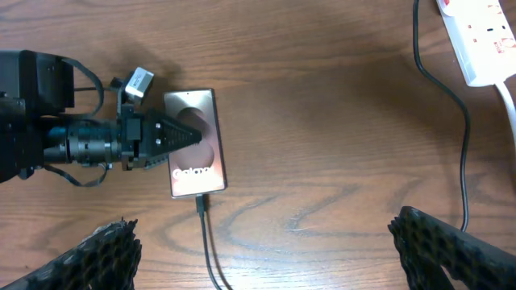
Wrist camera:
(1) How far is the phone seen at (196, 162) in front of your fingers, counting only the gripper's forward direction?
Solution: Approximately 275 millimeters.
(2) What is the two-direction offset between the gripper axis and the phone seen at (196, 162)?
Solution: The gripper should go 91 millimeters left and 118 millimeters down.
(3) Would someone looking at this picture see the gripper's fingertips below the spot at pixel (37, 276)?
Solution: No.
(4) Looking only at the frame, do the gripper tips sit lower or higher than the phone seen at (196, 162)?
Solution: In the frame, the gripper tips appear lower than the phone seen at (196, 162).
